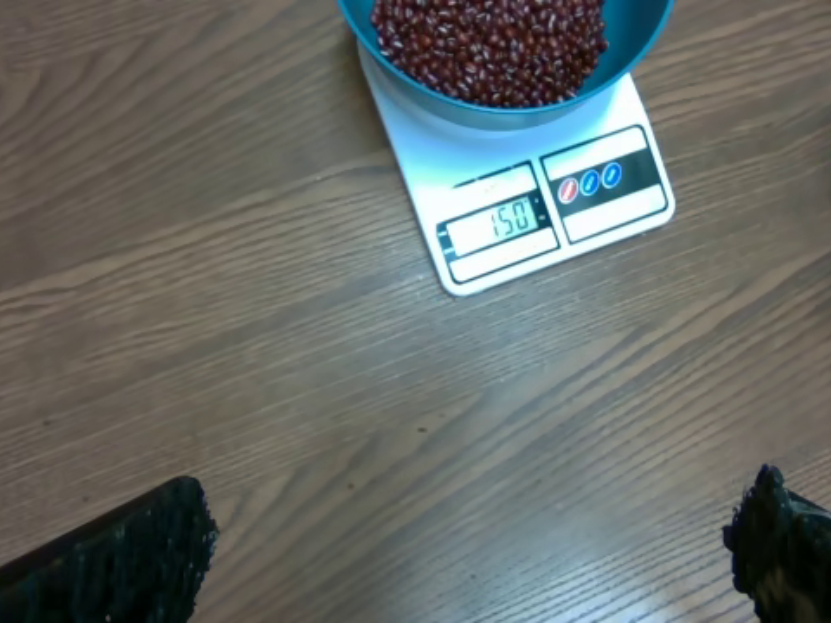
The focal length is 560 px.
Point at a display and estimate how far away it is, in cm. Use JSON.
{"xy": [504, 222], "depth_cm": 33.5}
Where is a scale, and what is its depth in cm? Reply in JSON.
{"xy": [530, 196], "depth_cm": 33.6}
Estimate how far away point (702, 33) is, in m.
0.374
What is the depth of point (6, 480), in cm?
31.7
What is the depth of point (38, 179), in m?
0.333
